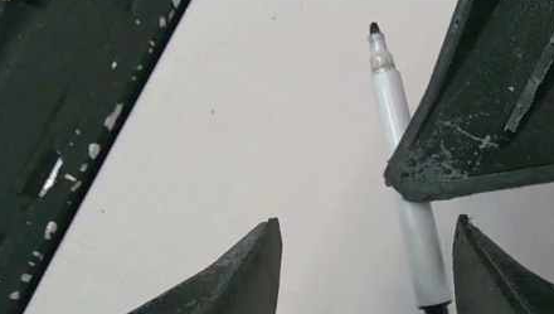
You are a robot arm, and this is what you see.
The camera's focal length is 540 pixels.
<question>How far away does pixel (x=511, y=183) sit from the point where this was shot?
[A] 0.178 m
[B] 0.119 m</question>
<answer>B</answer>
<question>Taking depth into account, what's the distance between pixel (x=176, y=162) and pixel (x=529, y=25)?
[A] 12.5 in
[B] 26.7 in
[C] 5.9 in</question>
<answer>C</answer>
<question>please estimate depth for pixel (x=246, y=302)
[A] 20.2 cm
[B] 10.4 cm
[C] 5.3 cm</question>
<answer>B</answer>
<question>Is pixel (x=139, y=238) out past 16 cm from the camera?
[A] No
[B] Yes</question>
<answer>B</answer>
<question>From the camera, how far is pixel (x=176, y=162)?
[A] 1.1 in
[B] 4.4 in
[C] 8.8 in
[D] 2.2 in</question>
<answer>C</answer>
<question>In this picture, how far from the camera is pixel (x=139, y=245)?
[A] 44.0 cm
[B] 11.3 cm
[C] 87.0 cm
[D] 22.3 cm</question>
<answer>D</answer>
